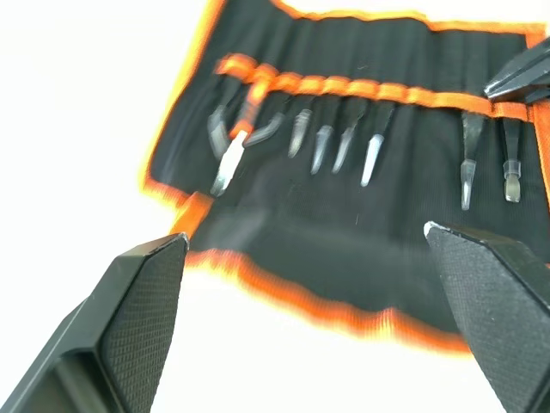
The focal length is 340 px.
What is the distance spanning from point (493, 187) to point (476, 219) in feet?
0.073

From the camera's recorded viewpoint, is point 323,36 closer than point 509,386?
No

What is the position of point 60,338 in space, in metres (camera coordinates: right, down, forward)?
(-0.040, 0.025, 0.060)

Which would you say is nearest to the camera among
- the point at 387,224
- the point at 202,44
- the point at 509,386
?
the point at 509,386

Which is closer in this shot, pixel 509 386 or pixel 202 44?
pixel 509 386

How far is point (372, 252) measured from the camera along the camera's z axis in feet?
0.514

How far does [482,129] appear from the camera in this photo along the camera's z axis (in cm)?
18.4

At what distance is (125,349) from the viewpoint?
0.210 feet

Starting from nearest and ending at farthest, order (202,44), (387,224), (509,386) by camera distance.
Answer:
(509,386)
(387,224)
(202,44)

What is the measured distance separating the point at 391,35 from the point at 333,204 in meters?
0.130

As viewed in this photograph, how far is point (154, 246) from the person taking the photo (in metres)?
0.087

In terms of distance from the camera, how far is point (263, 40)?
8.60 inches

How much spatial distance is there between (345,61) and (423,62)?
0.156 ft

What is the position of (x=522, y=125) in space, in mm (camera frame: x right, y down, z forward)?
(136, -43, 182)

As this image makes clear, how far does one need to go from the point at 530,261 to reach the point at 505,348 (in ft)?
0.062

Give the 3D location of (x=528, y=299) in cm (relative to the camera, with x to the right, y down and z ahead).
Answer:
(4.7, 1.8, 6.2)

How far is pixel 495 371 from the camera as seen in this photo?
0.237 feet

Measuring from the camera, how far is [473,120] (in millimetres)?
186

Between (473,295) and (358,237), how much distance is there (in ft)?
0.270

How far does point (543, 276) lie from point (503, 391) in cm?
2.6

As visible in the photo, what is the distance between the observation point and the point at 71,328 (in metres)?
0.061

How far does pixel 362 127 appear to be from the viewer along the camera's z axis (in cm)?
19.2

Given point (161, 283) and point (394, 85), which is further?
point (394, 85)
